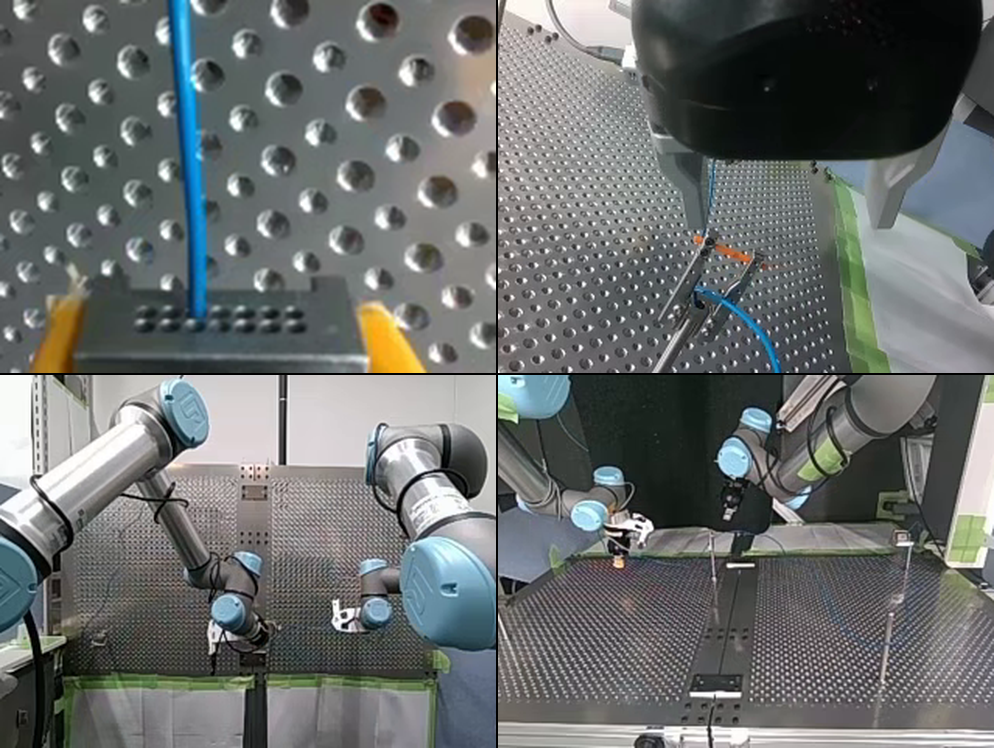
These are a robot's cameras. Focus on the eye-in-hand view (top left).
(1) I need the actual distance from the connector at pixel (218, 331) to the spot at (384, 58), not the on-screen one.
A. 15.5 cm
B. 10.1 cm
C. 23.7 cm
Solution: B.
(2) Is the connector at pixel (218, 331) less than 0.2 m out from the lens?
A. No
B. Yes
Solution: B.
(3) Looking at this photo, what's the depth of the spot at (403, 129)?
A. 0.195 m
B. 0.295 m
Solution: A.
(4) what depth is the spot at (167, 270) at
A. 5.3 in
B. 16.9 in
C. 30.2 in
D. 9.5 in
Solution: D.
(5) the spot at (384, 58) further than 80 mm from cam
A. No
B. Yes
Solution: B.
